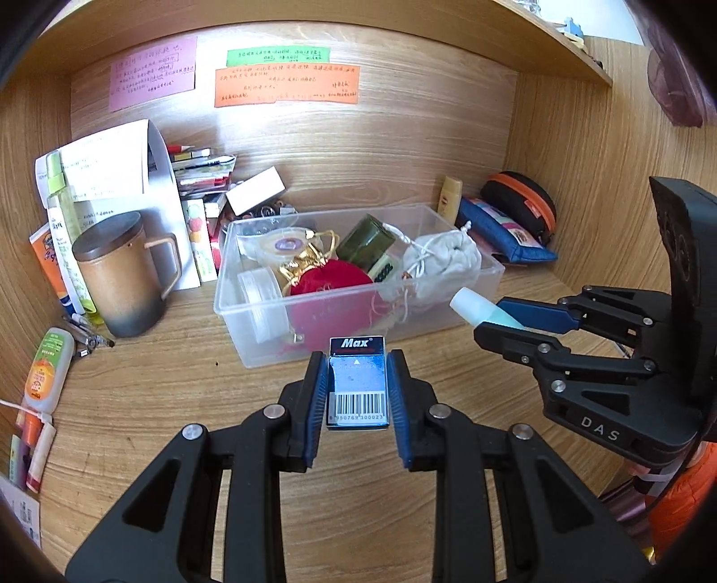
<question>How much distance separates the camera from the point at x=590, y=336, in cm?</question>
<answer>27.5</answer>
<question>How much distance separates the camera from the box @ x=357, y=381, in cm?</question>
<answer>11.5</answer>
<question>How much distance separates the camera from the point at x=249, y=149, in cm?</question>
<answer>33.7</answer>
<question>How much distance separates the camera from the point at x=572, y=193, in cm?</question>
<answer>32.8</answer>
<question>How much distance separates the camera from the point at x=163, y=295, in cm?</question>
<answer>25.1</answer>
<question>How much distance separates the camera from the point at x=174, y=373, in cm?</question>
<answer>20.2</answer>
